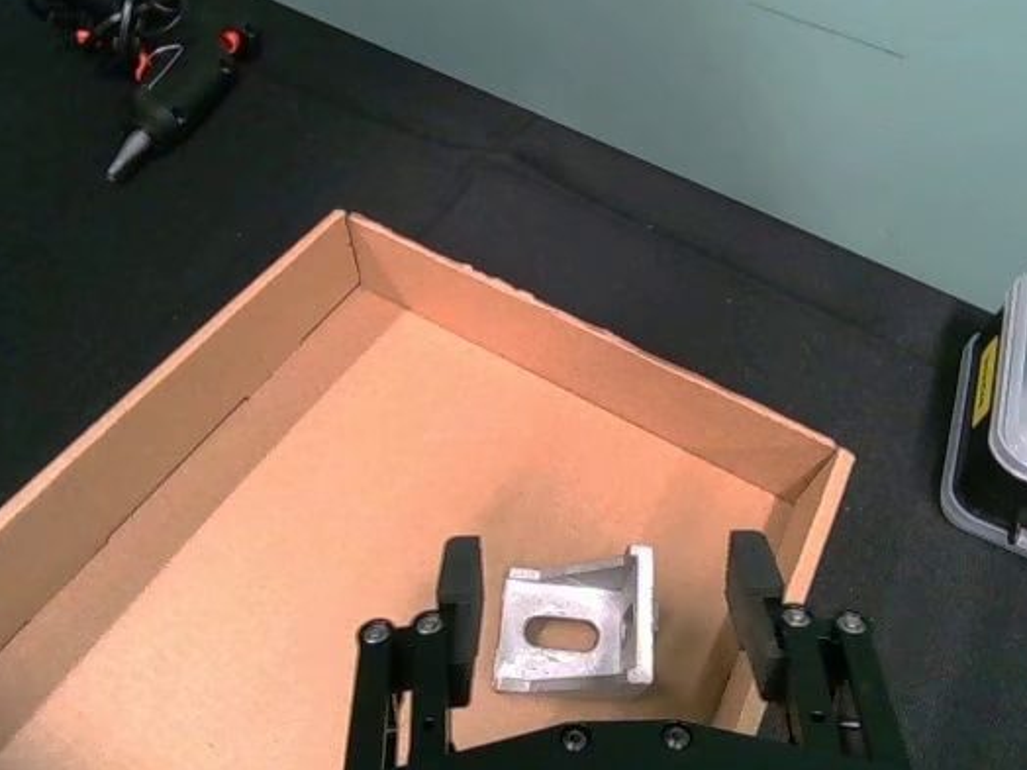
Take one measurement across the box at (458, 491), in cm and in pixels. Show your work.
True size ≈ 23.7 cm
Endpoints: (18, 495), (843, 489)
Size in pixels = sqrt((843 - 18)^2 + (495 - 489)^2) = 825 px
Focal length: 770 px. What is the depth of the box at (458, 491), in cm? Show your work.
Distance from the camera = focal length * true size / size in pixels = 770 * 23.7 / 825 = 22.1 cm
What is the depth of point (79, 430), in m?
0.271
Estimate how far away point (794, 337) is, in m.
0.318
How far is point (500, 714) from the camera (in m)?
0.219
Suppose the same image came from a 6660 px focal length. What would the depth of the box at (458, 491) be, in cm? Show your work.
Distance from the camera = focal length * true size / size in pixels = 6660 * 23.7 / 825 = 191.3 cm
